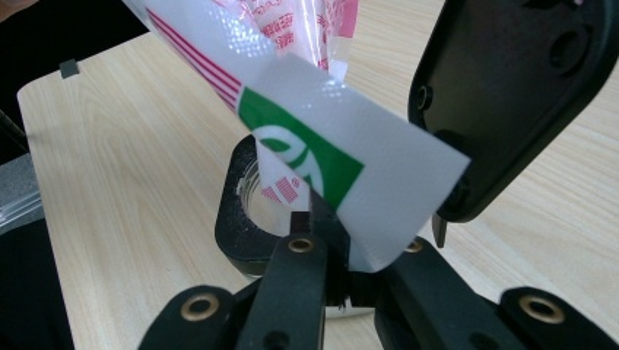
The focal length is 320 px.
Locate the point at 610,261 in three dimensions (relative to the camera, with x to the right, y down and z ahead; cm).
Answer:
(17.1, 4.9, 17.9)

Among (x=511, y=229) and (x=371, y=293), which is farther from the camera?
(x=511, y=229)

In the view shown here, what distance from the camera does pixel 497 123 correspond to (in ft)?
0.28

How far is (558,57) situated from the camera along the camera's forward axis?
0.219 feet

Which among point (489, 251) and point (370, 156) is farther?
point (489, 251)

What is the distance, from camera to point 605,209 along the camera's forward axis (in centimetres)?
19.9

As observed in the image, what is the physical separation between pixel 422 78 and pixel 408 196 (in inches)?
3.53

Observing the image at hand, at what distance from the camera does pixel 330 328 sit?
0.575 feet

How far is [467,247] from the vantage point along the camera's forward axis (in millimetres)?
195

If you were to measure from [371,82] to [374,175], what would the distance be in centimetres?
26.9

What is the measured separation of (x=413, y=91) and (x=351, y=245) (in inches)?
3.52

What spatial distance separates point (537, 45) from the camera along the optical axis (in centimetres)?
7.3

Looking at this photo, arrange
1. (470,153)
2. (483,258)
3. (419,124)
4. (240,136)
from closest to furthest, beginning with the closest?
(470,153)
(419,124)
(483,258)
(240,136)

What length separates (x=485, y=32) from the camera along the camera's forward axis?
0.09m

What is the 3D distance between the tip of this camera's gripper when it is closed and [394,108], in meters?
0.20

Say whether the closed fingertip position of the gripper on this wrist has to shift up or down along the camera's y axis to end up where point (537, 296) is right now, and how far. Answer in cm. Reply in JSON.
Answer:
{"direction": "down", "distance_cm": 1.7}

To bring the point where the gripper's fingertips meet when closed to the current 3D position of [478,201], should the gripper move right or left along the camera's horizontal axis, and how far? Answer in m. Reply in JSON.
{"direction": "right", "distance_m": 0.040}

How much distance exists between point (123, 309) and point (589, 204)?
1.000 ft

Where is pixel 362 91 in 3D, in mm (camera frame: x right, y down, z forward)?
(52, -81, 308)

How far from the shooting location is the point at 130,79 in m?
0.38

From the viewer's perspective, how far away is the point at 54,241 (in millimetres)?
241

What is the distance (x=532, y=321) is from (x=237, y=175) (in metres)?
0.12

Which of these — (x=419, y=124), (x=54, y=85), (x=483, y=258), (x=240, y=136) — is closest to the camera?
(x=419, y=124)

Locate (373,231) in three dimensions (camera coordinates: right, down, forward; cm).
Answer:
(1.4, 1.3, 7.1)

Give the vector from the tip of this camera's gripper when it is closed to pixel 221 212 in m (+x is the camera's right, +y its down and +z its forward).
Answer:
(-0.046, 0.009, 0.023)

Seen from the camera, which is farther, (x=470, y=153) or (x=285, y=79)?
(x=470, y=153)
